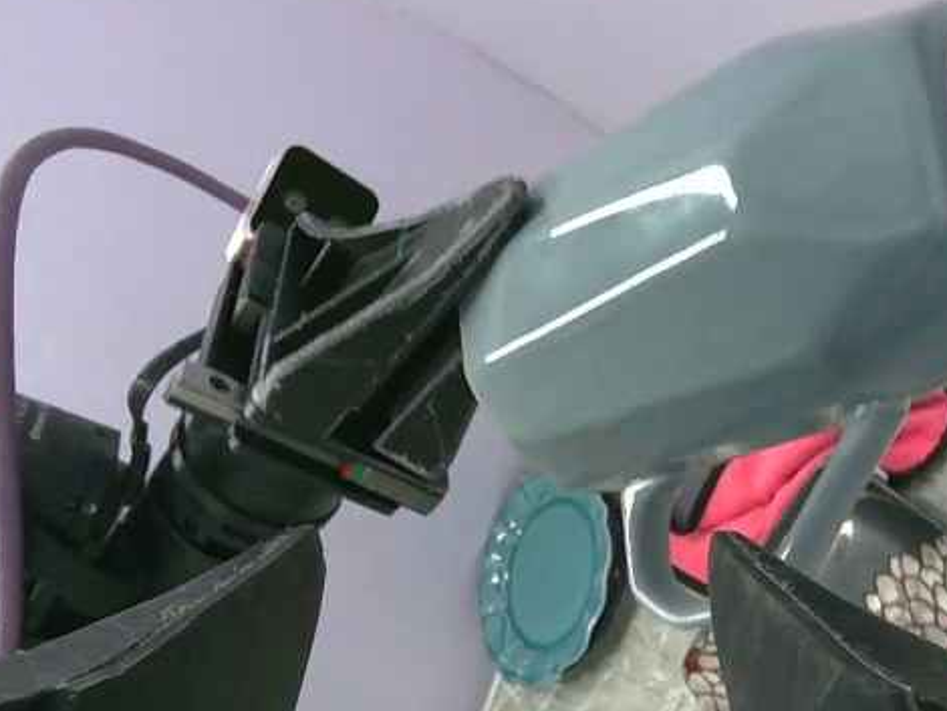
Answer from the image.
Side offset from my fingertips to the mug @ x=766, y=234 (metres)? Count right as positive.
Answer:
+0.043
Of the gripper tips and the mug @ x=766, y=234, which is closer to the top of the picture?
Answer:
the mug @ x=766, y=234
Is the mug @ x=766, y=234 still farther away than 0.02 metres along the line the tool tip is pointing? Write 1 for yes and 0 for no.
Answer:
1
